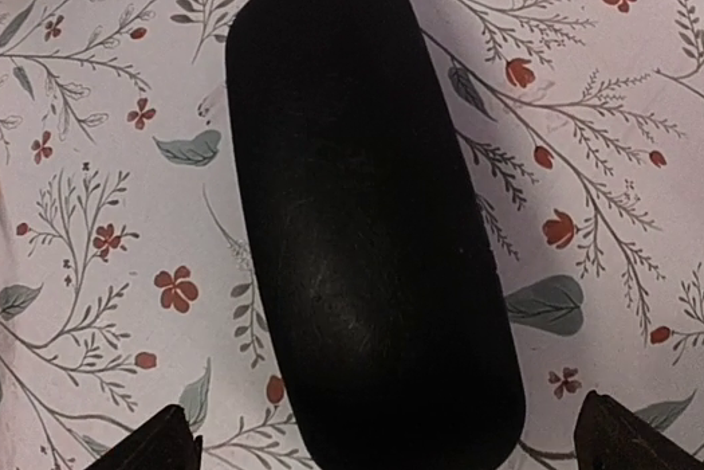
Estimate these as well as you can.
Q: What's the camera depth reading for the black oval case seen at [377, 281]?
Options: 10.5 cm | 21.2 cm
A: 10.5 cm
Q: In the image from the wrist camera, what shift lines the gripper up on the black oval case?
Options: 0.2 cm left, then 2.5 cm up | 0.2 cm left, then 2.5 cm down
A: 0.2 cm left, then 2.5 cm up
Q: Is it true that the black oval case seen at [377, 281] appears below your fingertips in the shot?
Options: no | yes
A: no
